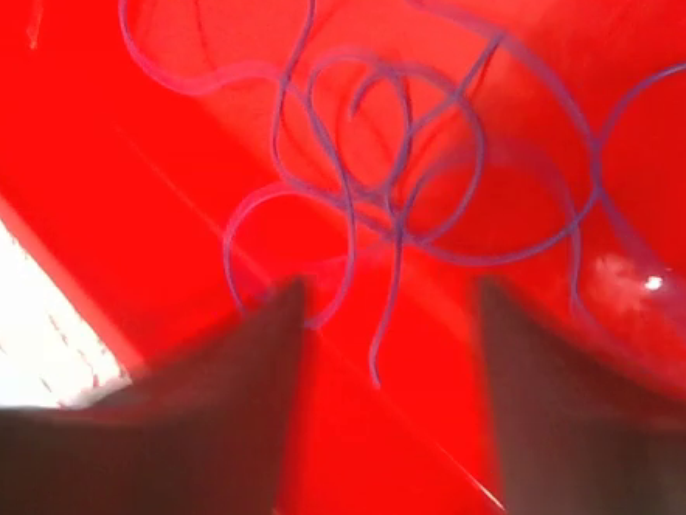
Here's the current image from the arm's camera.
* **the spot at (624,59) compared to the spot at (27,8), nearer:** The spot at (624,59).
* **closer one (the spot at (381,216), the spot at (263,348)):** The spot at (263,348).
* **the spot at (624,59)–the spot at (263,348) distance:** 15.2 cm.
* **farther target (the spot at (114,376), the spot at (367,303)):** The spot at (114,376).
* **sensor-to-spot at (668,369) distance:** 20.0 cm.
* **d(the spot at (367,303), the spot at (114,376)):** 20.5 cm.
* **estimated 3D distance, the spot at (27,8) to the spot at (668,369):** 36.9 cm.
